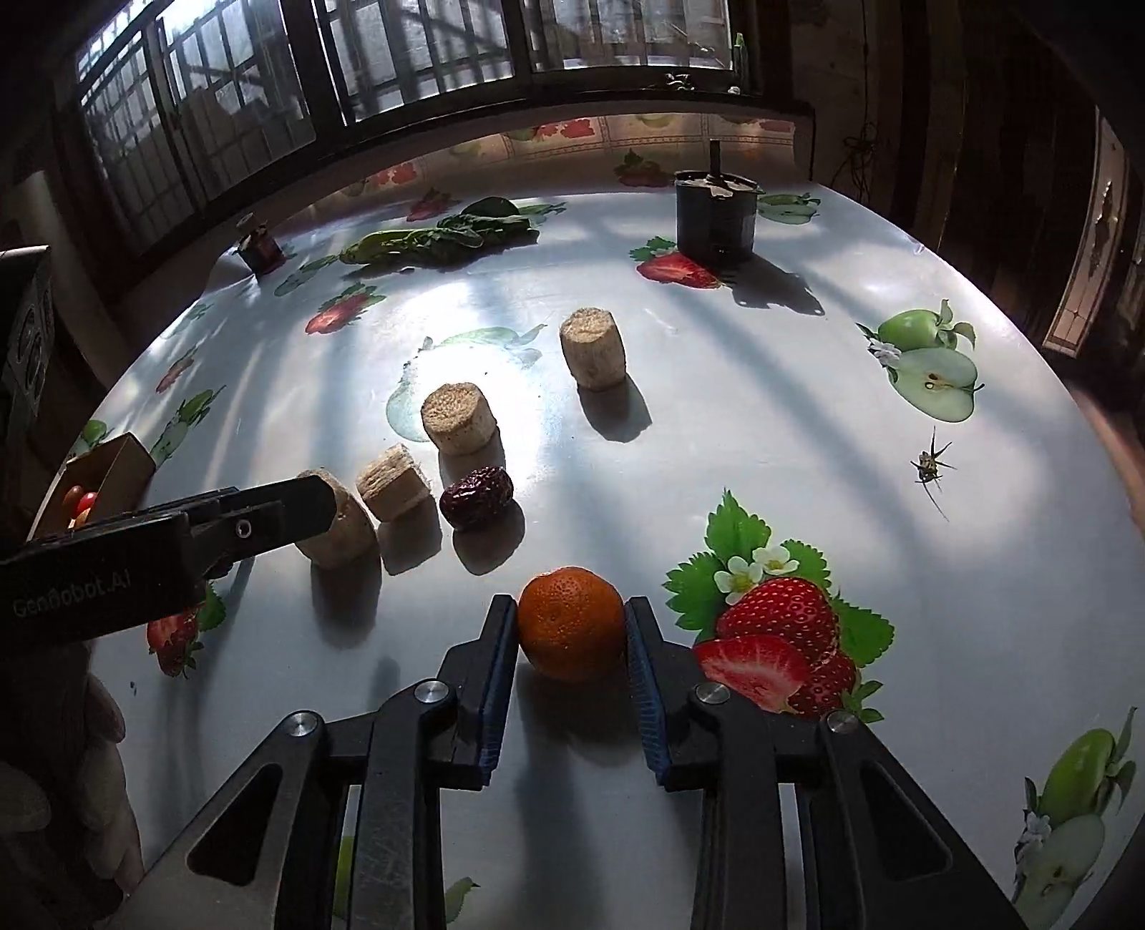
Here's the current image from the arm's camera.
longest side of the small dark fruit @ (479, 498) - 1.0 in.
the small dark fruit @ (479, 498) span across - 0.7 in.
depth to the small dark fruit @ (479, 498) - 5.8 in.
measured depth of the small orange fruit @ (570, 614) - 4.1 in.
